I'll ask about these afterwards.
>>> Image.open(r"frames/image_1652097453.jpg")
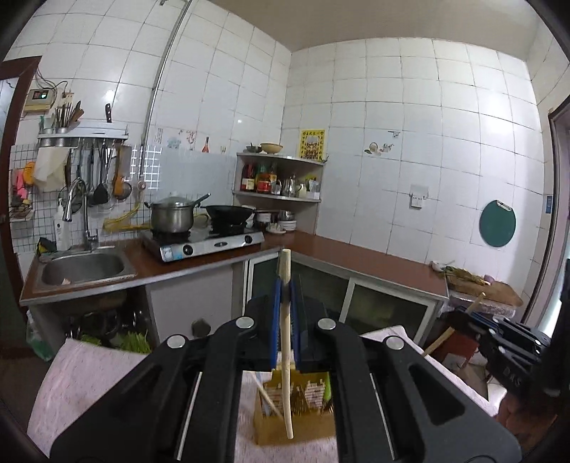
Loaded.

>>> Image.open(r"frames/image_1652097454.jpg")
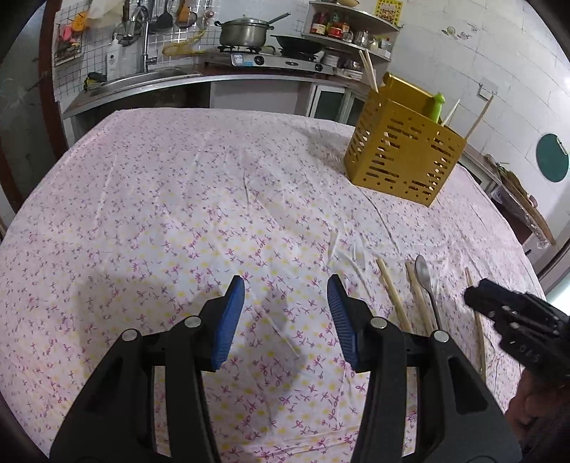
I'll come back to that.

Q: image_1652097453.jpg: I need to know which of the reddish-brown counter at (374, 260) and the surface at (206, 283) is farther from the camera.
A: the reddish-brown counter at (374, 260)
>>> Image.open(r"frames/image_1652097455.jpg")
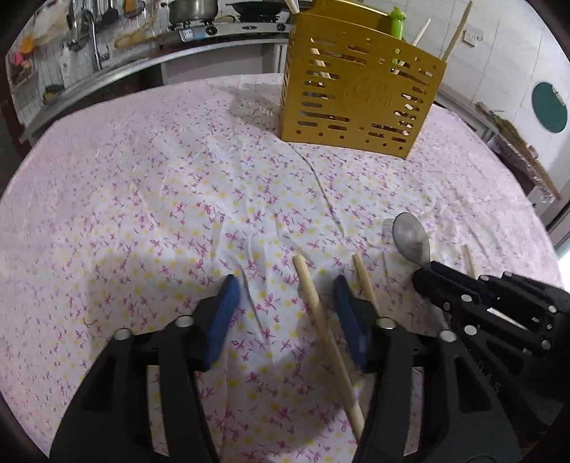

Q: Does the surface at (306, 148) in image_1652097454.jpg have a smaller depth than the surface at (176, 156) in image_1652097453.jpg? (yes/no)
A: yes
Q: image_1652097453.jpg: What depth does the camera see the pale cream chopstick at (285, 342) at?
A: 0.11 m
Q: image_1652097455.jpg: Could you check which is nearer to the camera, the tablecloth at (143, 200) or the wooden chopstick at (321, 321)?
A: the wooden chopstick
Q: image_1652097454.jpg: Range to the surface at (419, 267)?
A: 0.21 m
